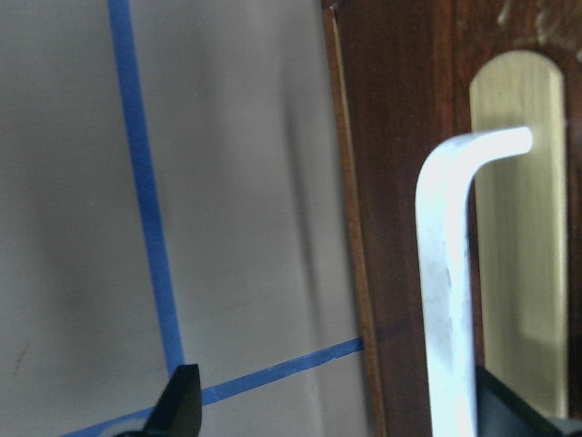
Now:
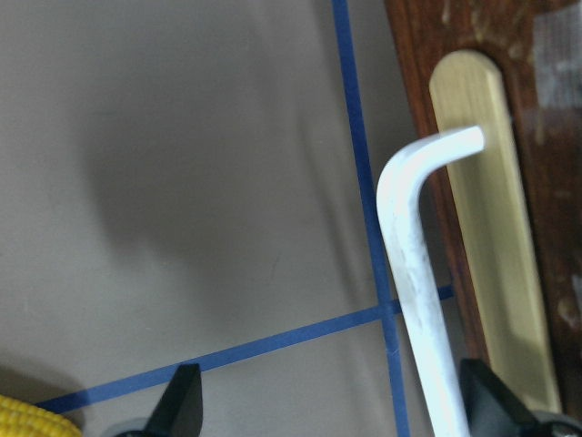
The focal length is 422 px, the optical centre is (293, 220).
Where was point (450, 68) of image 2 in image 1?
moved
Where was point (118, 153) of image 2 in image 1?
out of view
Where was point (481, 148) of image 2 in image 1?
moved
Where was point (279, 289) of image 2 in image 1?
[25, 388]
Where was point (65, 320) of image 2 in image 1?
out of view
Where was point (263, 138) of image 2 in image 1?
[4, 193]
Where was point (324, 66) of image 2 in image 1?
[99, 106]
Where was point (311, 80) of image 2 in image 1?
[80, 122]
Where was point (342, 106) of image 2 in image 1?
[125, 156]
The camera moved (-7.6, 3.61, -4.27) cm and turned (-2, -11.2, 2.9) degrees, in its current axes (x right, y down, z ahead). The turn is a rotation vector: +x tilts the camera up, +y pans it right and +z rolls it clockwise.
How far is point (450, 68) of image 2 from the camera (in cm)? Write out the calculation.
Same point in image 1: it moved, so can't triangulate
Depth ≈ 14.2 cm
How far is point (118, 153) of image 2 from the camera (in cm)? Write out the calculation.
Same point in image 1: out of view, so can't triangulate
Depth ≈ 23.9 cm
